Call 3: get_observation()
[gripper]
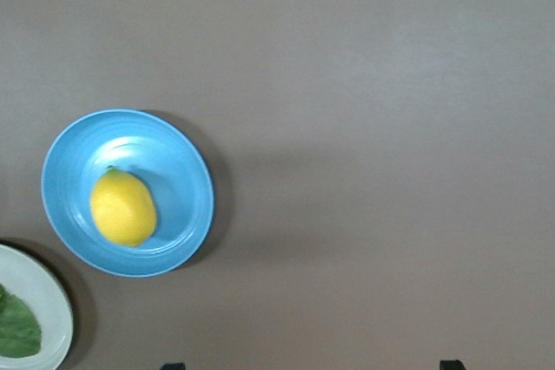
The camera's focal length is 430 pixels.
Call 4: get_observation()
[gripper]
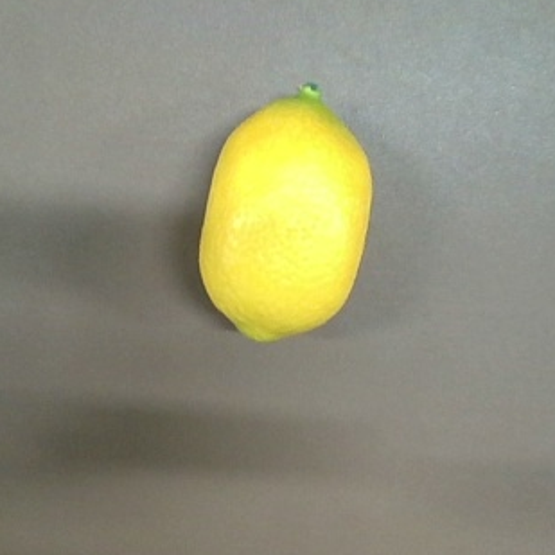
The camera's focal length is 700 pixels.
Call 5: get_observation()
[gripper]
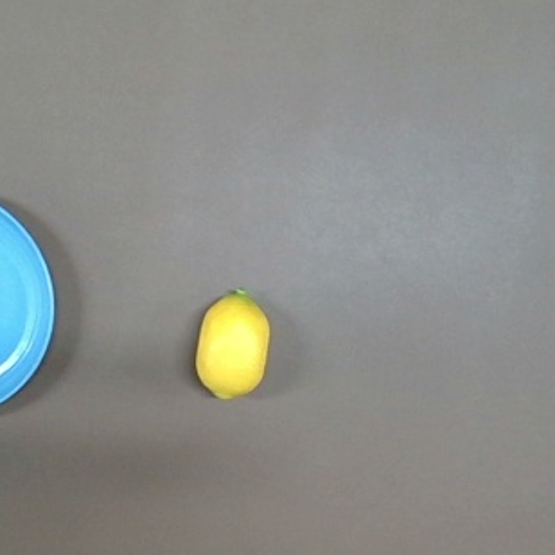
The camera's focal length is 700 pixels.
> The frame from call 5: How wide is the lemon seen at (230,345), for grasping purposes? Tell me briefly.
About 59mm across.
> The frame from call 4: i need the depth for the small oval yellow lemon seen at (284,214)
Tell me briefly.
Roughly 227mm from the viewpoint.
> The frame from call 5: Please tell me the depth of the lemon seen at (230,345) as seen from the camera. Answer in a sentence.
The camera is 561mm from the lemon seen at (230,345).
